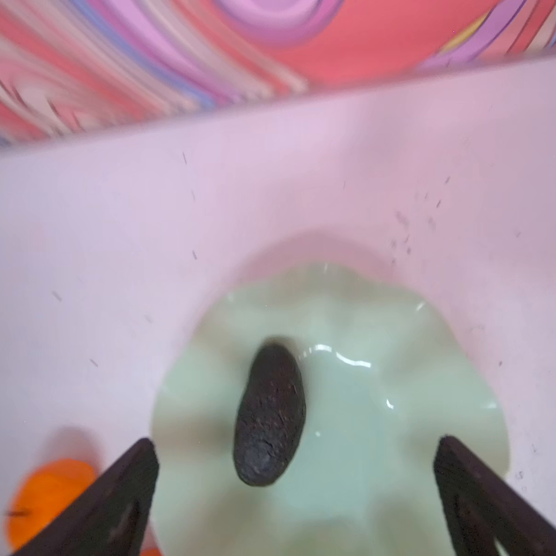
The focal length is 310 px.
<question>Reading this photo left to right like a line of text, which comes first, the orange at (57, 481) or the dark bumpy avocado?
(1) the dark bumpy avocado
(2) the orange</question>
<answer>2</answer>
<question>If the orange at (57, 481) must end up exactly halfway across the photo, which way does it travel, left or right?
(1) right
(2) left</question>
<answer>1</answer>
